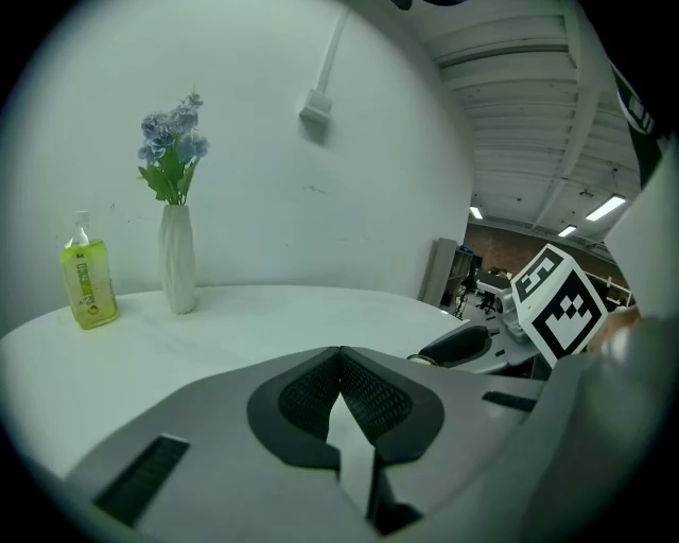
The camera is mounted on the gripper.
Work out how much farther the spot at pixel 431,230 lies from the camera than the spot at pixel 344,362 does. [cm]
91.0
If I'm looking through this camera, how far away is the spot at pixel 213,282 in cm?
38.9
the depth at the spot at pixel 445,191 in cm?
101.5
